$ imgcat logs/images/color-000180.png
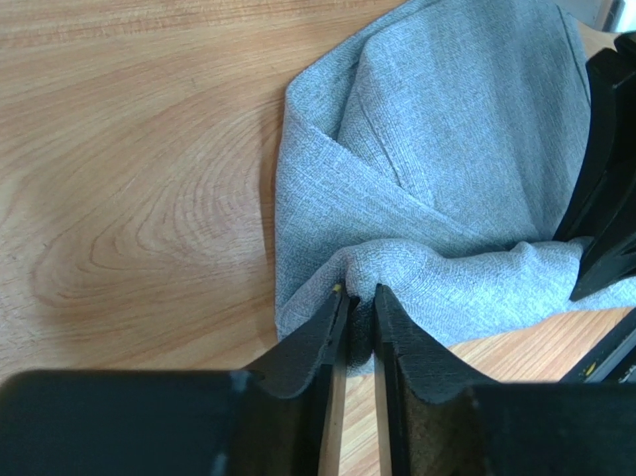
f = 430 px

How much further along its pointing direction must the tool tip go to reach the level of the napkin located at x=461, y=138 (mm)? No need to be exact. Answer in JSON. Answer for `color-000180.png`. {"answer_mm": 92}
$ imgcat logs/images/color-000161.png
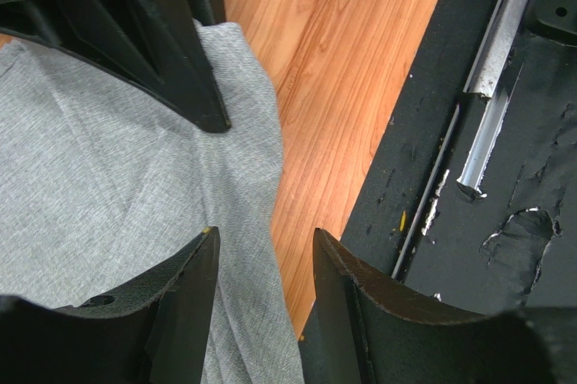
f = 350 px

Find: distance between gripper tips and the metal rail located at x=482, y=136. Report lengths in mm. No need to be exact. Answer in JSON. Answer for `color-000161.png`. {"answer_mm": 144}
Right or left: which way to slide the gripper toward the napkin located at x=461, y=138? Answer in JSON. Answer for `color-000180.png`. {"answer": "right"}
